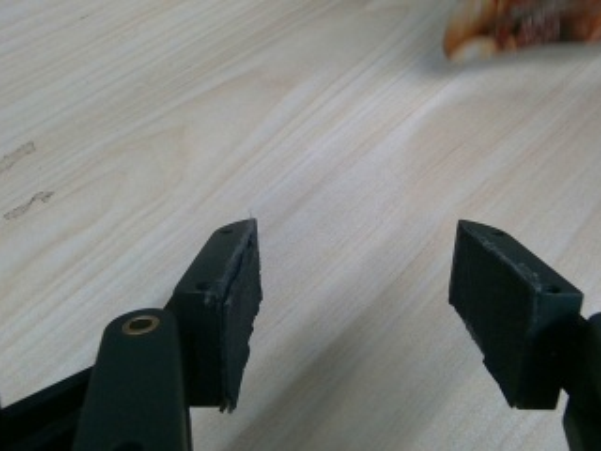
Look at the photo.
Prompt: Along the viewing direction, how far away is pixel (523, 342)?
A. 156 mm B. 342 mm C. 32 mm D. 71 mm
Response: D

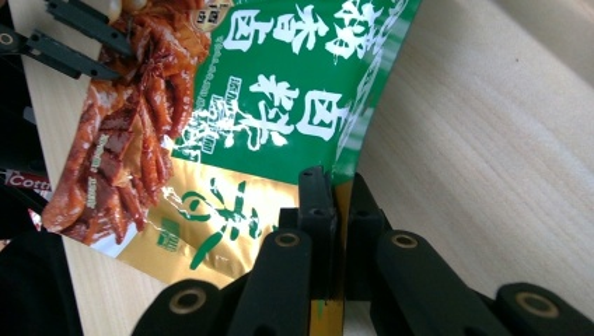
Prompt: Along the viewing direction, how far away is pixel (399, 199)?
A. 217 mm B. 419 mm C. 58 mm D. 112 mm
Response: D

